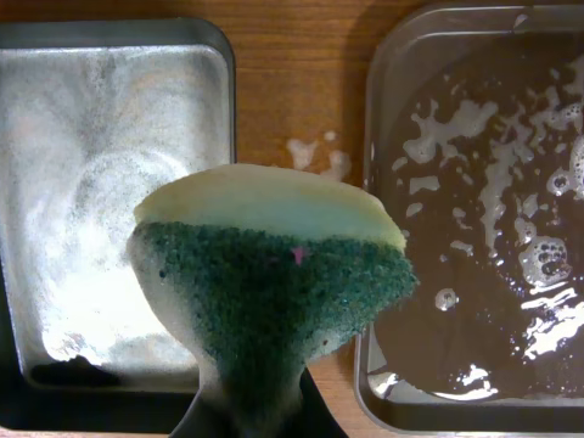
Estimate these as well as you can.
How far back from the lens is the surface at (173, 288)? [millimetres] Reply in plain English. Relative to the camera, the surface at (173, 288) sits at a depth of 73 mm.
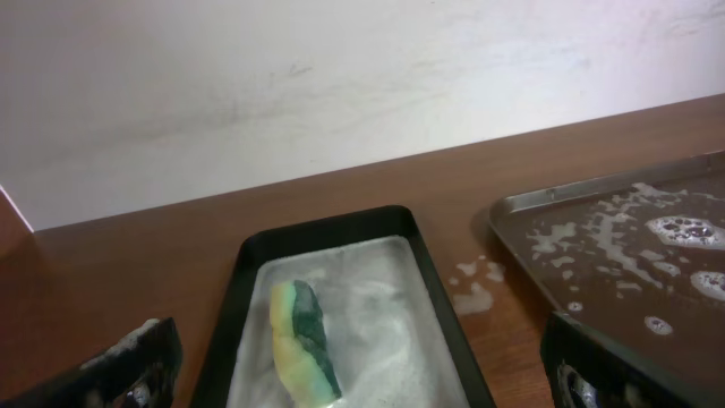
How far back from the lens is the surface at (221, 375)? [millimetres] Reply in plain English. Relative to the camera, the surface at (221, 375) sits at a depth of 278 mm.
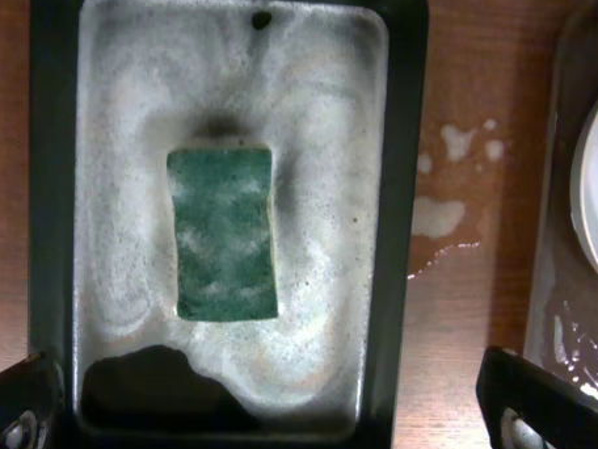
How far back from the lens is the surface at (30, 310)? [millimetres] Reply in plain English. Relative to the camera, the surface at (30, 310) sits at a depth of 205 mm.
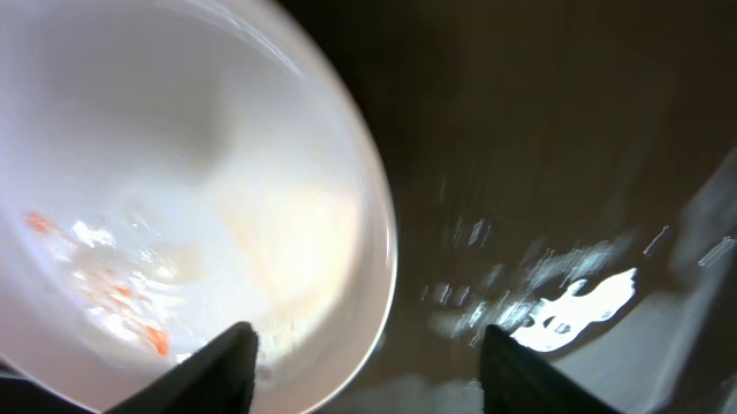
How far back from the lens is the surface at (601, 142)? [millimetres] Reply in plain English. Relative to the camera, the surface at (601, 142) sits at a depth of 122 mm.
